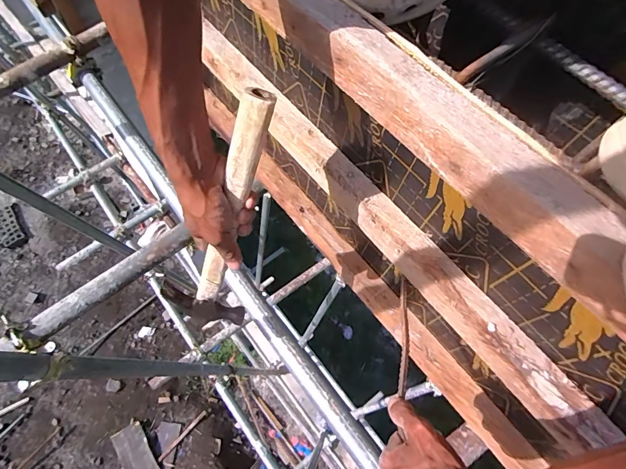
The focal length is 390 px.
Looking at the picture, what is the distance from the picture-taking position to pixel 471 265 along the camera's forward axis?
0.490 m

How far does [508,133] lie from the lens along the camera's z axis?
34.9 centimetres

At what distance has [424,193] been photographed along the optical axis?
484mm

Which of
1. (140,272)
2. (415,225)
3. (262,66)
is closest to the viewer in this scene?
(415,225)

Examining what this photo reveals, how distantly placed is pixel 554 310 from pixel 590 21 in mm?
334

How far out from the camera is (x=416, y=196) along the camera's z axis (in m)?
0.498

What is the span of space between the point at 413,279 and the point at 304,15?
13.69 inches

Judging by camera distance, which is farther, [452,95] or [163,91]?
[452,95]

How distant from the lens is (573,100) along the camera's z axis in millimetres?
552

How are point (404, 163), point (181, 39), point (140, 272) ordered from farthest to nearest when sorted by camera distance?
point (140, 272)
point (404, 163)
point (181, 39)

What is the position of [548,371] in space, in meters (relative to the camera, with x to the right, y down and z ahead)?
(0.262, 0.153, 0.459)

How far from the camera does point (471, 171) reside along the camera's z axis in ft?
1.150

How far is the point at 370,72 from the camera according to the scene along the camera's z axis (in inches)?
14.71

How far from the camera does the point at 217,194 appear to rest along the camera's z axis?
393 mm

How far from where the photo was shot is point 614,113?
20.42 inches

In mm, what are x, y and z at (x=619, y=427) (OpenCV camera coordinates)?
(325, 206, 444)

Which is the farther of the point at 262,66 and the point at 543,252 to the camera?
the point at 262,66

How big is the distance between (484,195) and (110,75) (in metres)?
1.460

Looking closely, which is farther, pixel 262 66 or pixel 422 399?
pixel 422 399

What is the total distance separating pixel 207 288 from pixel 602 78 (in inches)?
20.29

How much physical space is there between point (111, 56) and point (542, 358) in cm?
154.8

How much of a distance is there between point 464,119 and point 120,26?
29.4 centimetres

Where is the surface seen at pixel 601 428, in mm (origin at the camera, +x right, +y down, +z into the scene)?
(305, 207, 441)
